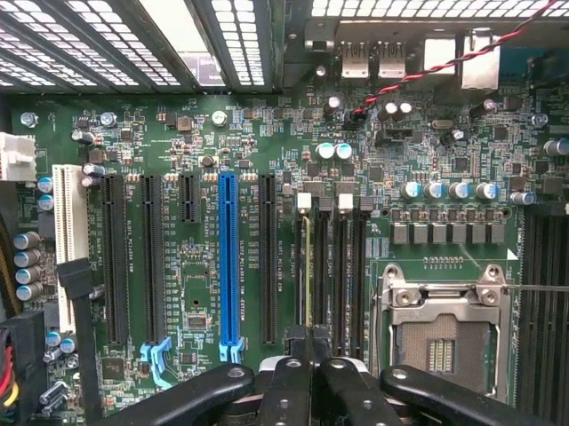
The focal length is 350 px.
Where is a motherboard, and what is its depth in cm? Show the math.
Location: (232, 219)
Opposite edges: (37, 260), (522, 240)
Size in the image = √((522 - 37)² + (260 - 240)²) = 485 px
Actual size ≈ 26.5 cm
Depth = focal length × actual size / size in the image = 350 × 26.5 / 485 = 19.1 cm
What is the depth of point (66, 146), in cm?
18.4
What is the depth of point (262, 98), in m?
0.184
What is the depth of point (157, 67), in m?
0.147
